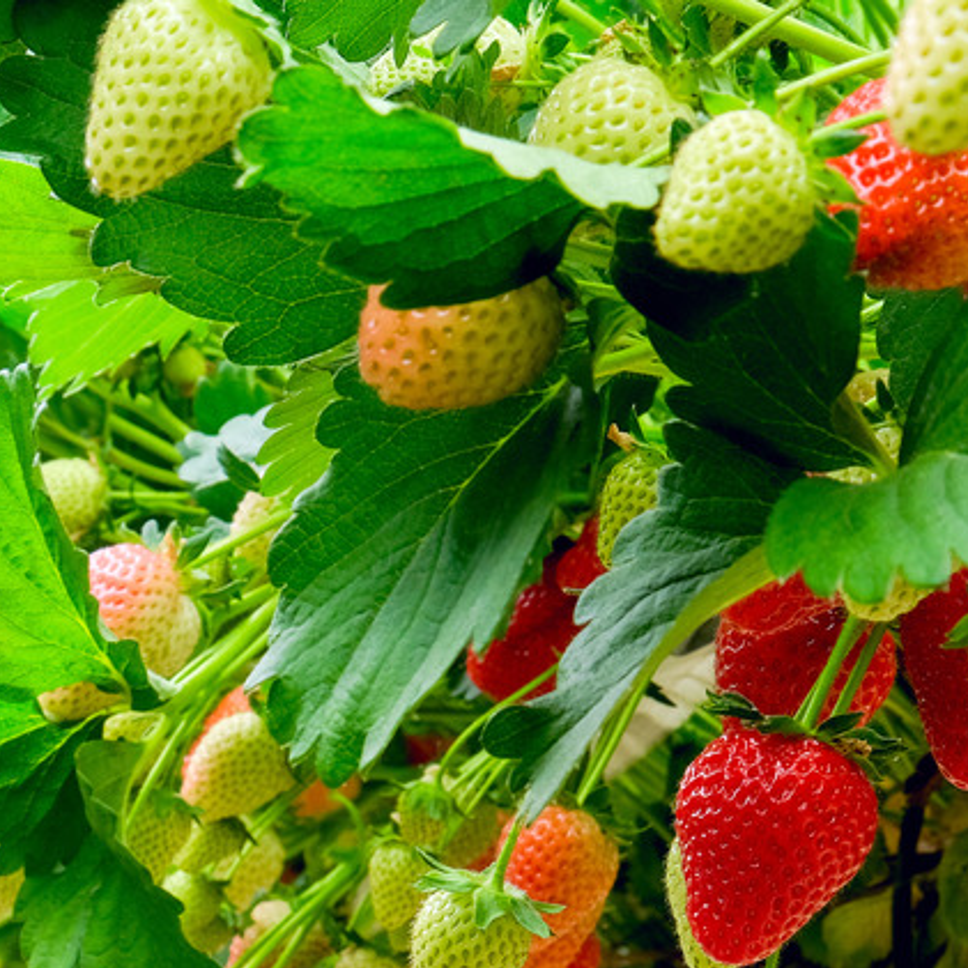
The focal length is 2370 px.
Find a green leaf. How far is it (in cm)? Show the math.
Position in the image: (421, 191)
Edge pixels: (237, 146), (651, 205)
Size in pixels = sqrt((651 - 237)**2 + (205 - 146)**2) = 418 px
Real size ~ 6.1 cm
Distance from the camera = focal length * real size / size in pixels = 2370 * 6.1 / 418 = 34.6 cm
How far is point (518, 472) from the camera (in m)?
0.404
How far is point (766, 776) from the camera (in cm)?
41.2
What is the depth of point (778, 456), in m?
0.383
